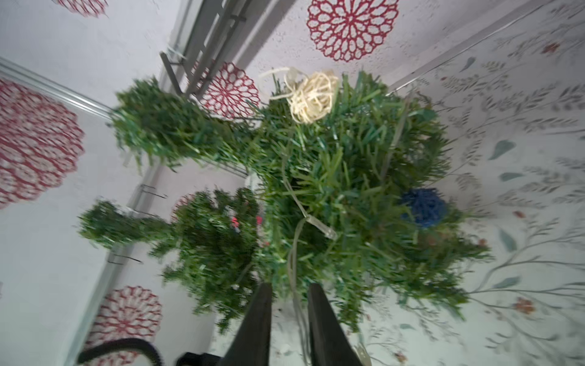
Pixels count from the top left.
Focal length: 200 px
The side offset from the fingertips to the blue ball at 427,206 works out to 10 centimetres to the right.
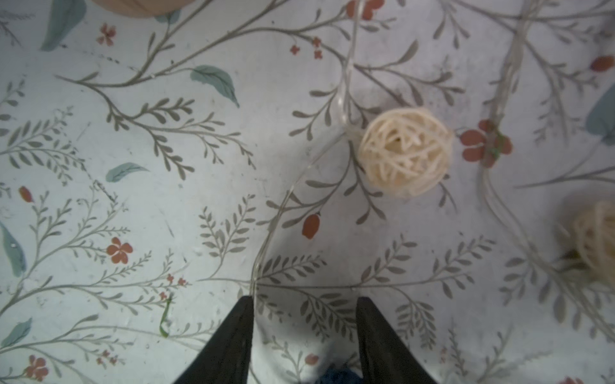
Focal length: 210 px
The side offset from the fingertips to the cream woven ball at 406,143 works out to 3 centimetres to the right.
